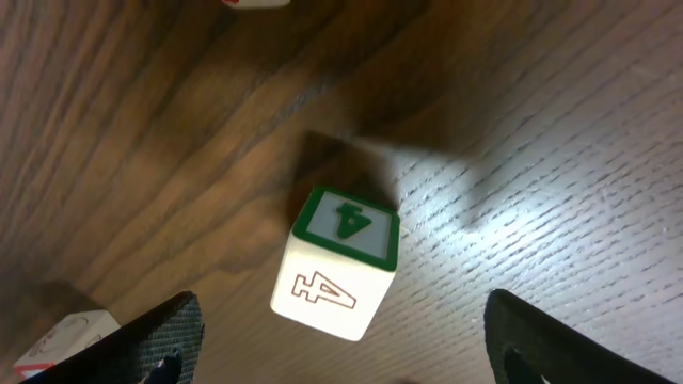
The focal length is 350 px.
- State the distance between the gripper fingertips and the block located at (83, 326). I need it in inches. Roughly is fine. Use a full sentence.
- The Euclidean distance from the gripper fingertips to the block located at (83, 326) is 6 inches.
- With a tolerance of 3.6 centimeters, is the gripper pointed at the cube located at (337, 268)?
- yes
